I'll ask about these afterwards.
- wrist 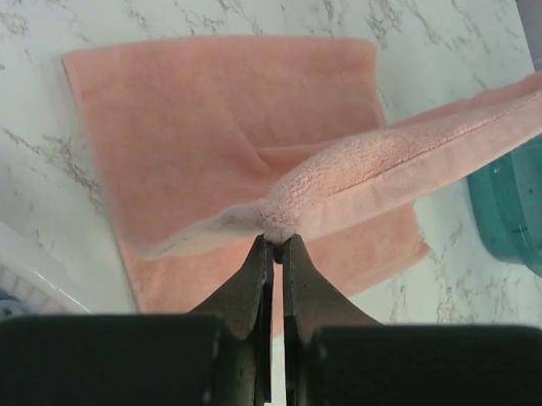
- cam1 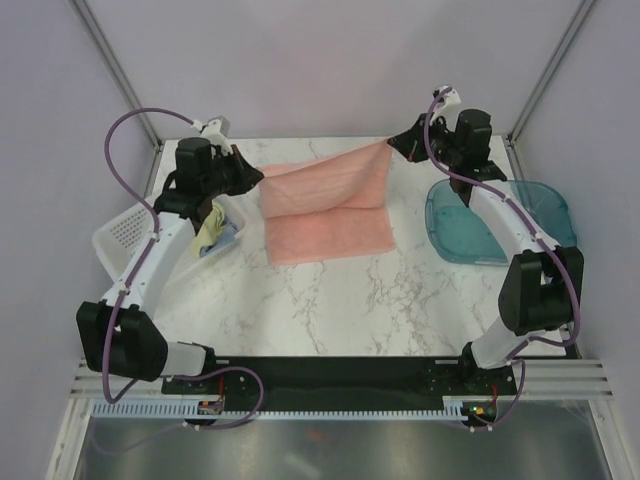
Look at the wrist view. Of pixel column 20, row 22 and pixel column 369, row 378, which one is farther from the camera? Pixel column 20, row 22 is the farther one.
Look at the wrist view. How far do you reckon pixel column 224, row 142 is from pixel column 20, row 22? The distance is about 20.5 cm.
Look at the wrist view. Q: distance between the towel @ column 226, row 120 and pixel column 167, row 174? About 8.6 cm, straight-line.
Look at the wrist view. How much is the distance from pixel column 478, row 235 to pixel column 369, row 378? That's roughly 60.8 cm.
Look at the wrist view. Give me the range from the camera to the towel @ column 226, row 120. Depth: 42.0 cm.
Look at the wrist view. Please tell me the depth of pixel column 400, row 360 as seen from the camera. Roughly 3.1 cm from the viewpoint.
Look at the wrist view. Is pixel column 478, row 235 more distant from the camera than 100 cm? nope
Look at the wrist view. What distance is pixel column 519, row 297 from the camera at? Around 58.5 cm.
